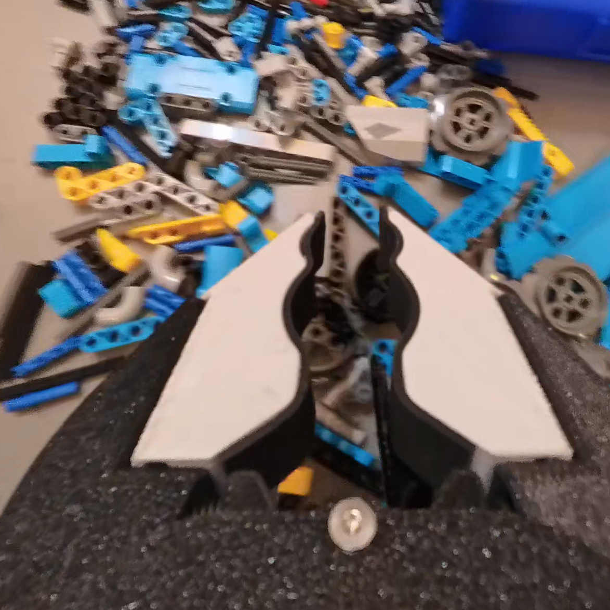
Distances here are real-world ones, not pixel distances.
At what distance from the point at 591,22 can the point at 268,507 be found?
215 mm

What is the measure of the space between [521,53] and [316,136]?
0.12 meters

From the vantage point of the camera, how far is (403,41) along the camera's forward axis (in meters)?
0.19

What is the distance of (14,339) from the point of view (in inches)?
7.09

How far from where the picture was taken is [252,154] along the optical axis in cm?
19.2

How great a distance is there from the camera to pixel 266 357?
8.2cm

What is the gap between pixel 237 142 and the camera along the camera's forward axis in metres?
0.19

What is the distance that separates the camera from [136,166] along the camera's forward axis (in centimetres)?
18.4

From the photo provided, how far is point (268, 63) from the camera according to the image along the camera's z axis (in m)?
0.18

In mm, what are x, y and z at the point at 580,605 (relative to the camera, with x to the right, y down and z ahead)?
(30, 32, 45)

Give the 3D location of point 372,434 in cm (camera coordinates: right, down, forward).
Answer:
(2.9, 5.1, 17.6)

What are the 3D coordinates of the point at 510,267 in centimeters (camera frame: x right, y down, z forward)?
(9.0, -1.7, 17.1)

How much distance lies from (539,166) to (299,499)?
0.557ft

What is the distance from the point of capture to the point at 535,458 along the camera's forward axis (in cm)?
6.2

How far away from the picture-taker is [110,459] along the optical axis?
7.0cm
